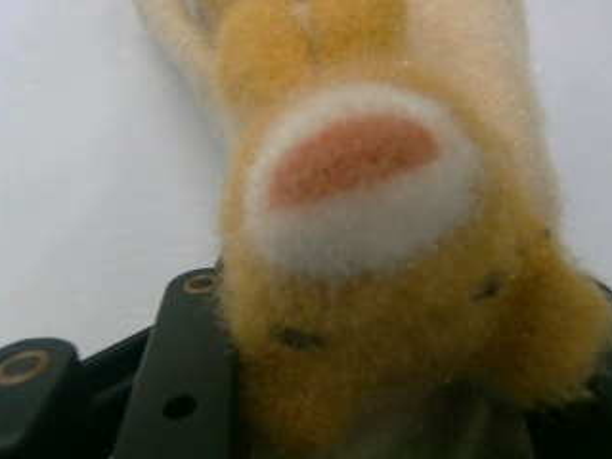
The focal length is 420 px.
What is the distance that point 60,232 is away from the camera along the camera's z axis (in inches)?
4.60

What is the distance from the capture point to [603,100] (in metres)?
0.12

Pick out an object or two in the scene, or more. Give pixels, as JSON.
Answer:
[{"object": "glove", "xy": [354, 163]}]

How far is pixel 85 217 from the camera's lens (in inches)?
4.62

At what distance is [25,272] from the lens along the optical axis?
115 millimetres

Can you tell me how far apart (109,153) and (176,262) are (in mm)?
37

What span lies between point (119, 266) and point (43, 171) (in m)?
0.04

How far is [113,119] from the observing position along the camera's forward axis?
0.400 ft

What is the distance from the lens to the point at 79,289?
11.4 cm

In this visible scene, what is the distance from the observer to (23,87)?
0.406 ft

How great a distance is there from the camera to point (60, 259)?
11.5 cm

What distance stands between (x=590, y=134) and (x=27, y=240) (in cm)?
16.5

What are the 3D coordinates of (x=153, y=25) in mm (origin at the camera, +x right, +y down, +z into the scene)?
(-42, -56, 117)

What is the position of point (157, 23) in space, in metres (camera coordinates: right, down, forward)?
(-0.038, -0.053, 0.109)

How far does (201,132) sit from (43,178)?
0.147 ft
